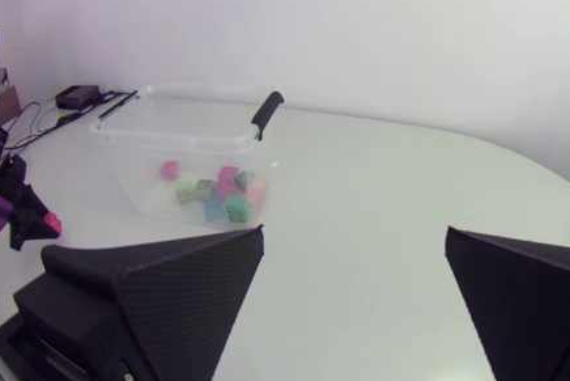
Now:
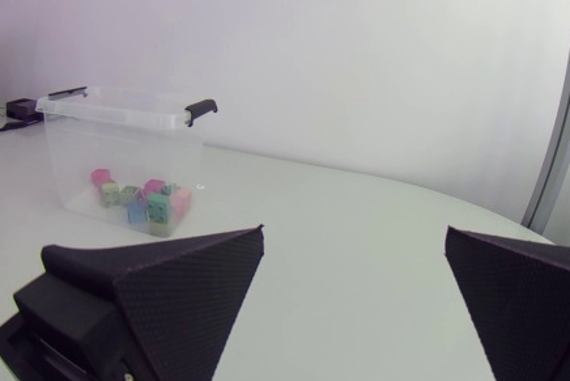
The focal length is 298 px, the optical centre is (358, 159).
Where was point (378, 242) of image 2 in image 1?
[449, 222]
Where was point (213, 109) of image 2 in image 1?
[280, 101]
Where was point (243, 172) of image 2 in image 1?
[314, 139]
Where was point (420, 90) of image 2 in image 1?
[492, 46]
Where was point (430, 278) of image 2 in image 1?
hidden
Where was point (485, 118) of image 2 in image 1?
[558, 76]
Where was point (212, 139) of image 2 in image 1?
hidden
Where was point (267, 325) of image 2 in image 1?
[348, 322]
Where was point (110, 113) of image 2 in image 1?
[172, 139]
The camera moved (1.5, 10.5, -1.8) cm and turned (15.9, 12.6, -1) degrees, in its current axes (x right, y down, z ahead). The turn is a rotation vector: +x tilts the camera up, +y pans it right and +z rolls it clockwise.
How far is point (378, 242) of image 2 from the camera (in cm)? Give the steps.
Match in image 1: (449, 222)
Lens distortion: small
Without the rotation = (449, 222) rotated by (-15.9, -12.6, 1) degrees = (384, 313)
Shift in y = 313 − 242 = 71 px
Pixels from centre = 313 − 159 = 154 px
Depth = (focal length × move down − pixels from centre × move ahead) ÷ shift = (298 × 10.5 − 154 × (-1.8)) ÷ 71 = (3129 − (-277.2)) ÷ 71 = 3406.2 ÷ 71 = 48.0 cm
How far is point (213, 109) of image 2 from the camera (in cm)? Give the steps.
Match in image 1: (280, 101)
Lens distortion: too large to triangulate
Depth by eye ≈ 40.4 cm
